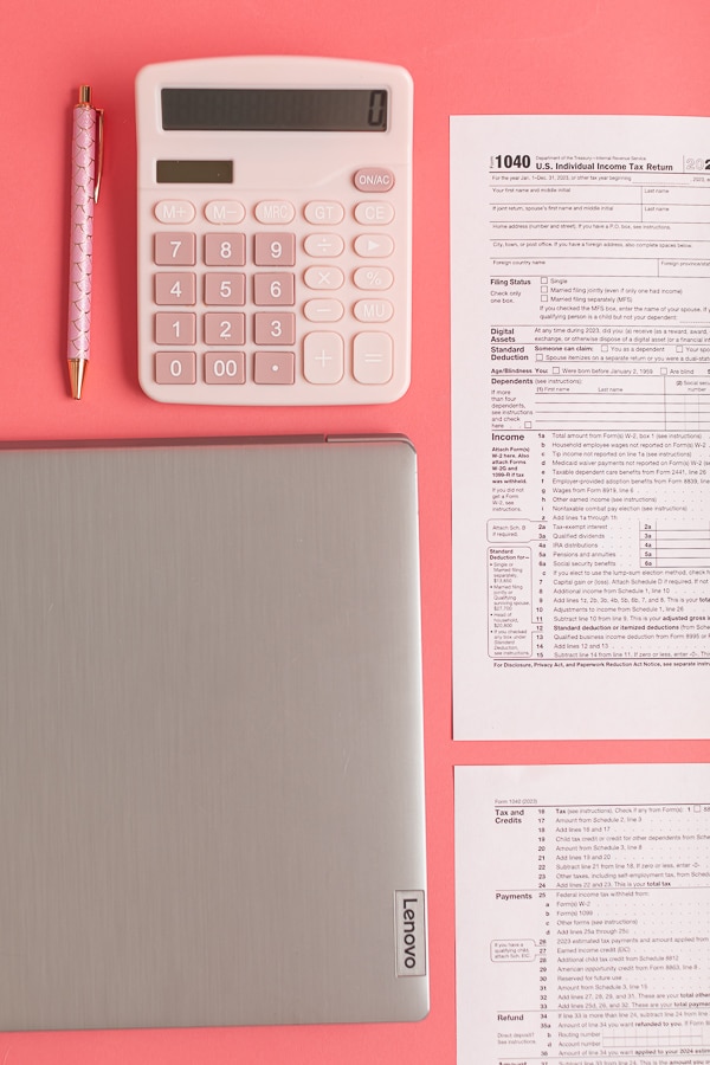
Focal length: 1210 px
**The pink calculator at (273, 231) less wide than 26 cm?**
Yes

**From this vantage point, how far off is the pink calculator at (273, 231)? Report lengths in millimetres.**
About 528 mm

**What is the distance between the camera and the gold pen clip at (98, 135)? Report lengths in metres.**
About 0.540 m

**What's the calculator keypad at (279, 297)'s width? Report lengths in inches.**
About 4.6 in

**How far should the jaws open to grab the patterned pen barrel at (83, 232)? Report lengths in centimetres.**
About 0.9 cm

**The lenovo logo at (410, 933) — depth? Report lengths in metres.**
About 0.513 m

